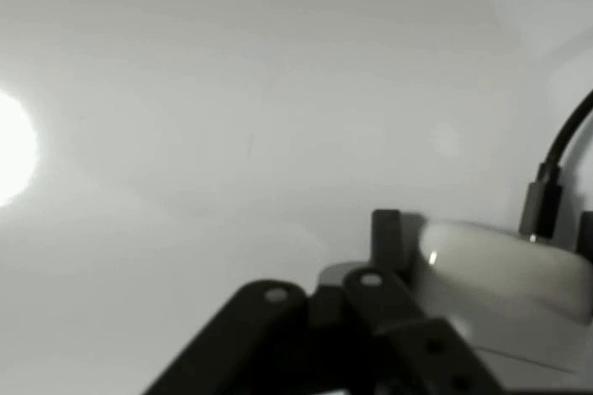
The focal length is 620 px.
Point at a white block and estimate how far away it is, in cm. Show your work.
Position in the image: (510, 287)
Endpoints: (487, 349), (517, 235)
Span in pixels = √((517 − 487)² + (349 − 235)²) = 118 px
Physical span ≈ 2.9 cm
Distance = focal length × physical span ÷ span in pixels = 620 × 2.9 ÷ 118 = 15.2 cm
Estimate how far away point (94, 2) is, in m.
0.173
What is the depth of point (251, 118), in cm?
17.5
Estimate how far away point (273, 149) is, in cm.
17.5
